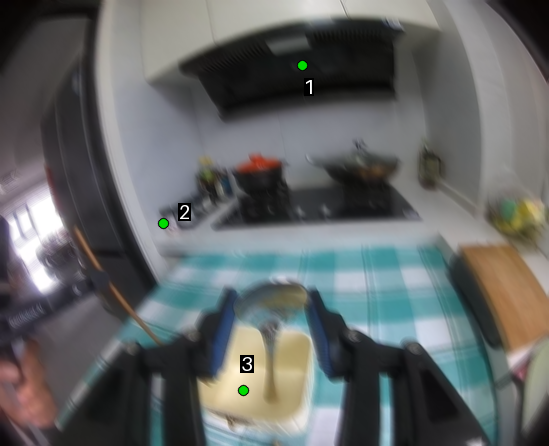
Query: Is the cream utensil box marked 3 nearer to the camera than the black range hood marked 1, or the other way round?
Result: The cream utensil box
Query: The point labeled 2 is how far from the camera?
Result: 83.5 centimeters
